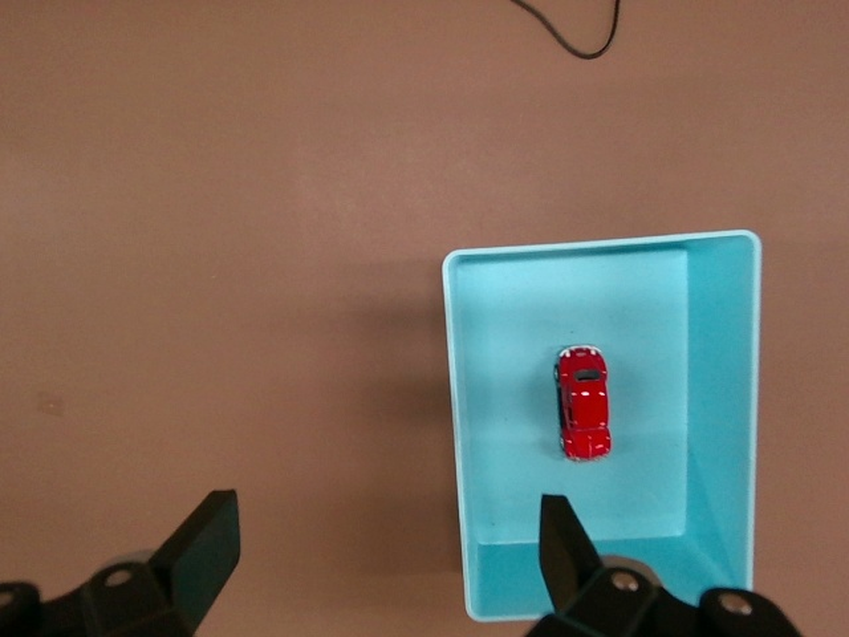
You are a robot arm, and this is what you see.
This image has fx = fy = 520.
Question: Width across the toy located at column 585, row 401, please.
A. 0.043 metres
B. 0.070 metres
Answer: A.

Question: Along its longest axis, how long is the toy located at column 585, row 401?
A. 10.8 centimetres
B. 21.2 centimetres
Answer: A.

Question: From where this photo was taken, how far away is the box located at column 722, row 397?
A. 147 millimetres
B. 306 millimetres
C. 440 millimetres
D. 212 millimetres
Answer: C.

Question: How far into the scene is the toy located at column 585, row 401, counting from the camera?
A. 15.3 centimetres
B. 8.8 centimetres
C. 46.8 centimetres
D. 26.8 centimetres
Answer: C.

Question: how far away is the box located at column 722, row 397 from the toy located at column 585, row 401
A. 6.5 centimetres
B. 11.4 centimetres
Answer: B.

